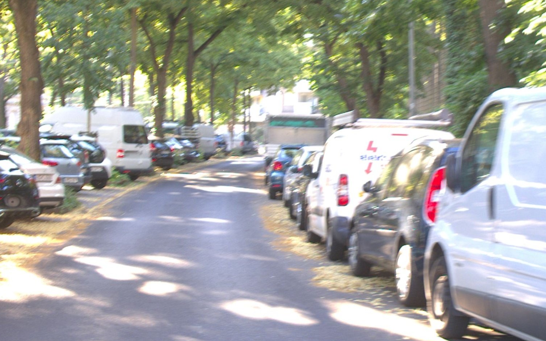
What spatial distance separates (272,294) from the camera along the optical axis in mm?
13020

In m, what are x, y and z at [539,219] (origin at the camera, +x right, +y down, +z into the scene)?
(1.66, 0.30, 7.73)

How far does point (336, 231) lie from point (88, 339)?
23.3 ft

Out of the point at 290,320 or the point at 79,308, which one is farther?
the point at 79,308

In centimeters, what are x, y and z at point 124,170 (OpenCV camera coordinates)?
(-432, 0, 3605)

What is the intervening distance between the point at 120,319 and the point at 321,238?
8025 mm

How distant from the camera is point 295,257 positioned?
17.4 m

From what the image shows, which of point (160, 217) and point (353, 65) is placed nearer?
point (160, 217)

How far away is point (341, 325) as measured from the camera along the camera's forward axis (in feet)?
36.1

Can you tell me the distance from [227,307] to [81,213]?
14504 mm

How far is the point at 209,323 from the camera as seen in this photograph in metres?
11.0

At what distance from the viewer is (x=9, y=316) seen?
1148 centimetres

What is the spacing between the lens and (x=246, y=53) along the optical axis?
7118cm

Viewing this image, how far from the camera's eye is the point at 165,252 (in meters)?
18.0

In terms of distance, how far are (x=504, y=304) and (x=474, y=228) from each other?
91 centimetres

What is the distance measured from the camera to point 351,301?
12.6 meters

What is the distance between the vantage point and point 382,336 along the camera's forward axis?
33.7ft

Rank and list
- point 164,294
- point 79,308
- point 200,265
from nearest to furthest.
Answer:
point 79,308, point 164,294, point 200,265

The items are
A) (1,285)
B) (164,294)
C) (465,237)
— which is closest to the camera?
(465,237)

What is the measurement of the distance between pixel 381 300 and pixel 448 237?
3128 millimetres

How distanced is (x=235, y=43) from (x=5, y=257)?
179ft

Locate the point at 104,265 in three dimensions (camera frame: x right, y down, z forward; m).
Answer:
(-2.18, 1.23, 16.15)

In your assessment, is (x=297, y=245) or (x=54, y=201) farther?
(x=54, y=201)
